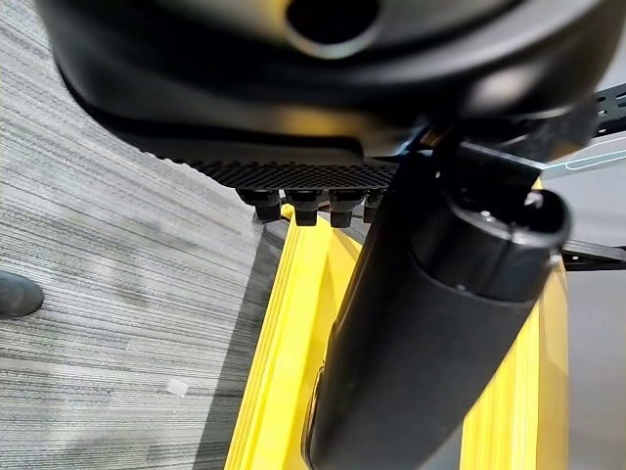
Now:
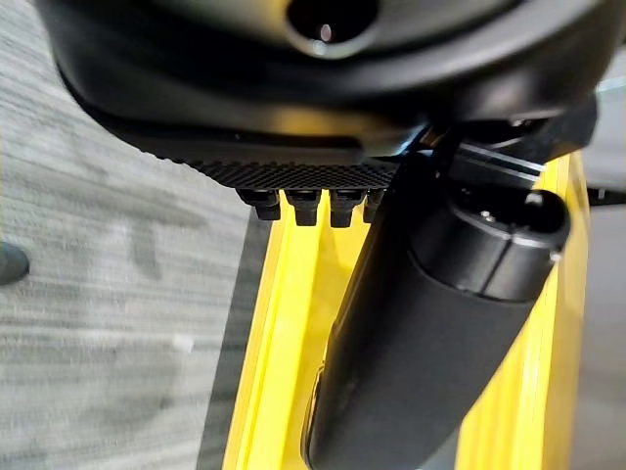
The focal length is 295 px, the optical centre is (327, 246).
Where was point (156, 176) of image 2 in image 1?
[172, 222]
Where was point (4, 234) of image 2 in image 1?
[24, 268]
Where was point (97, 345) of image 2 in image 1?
[93, 384]
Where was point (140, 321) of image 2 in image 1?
[138, 361]
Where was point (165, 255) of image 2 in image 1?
[171, 295]
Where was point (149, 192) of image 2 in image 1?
[163, 236]
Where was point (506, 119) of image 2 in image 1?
on the gripper
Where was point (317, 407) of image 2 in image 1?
on the gripper
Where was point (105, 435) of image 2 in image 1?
out of view
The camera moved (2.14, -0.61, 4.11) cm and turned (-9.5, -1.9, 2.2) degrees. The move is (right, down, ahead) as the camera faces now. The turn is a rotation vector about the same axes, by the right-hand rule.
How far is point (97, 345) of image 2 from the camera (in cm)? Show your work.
Same point in image 1: (93, 384)
Lens distortion: small
With the camera's turn undone = (93, 384) rotated by (9.5, 1.9, -2.2) degrees = (126, 333)
Shift in x = 126 − 97 = 29 px
Pixels from centre = 126 − 327 = -201 px
Depth = (focal length × move right − pixels from centre × move ahead) ÷ shift = (295 × 2.14 − (-201) × 4.11) ÷ 29 = (631.3 − (-826.11)) ÷ 29 = 1457.41 ÷ 29 = 50.3 cm
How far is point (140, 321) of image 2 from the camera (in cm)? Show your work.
Same point in image 1: (138, 361)
Lens distortion: small
With the camera's turn undone = (138, 361) rotated by (9.5, 1.9, -2.2) degrees = (164, 312)
Shift in x = 164 − 140 = 24 px
Pixels from centre = 164 − 327 = -163 px
Depth = (focal length × move right − pixels from centre × move ahead) ÷ shift = (295 × 2.14 − (-163) × 4.11) ÷ 24 = (631.3 − (-669.93)) ÷ 24 = 1301.23 ÷ 24 = 54.2 cm
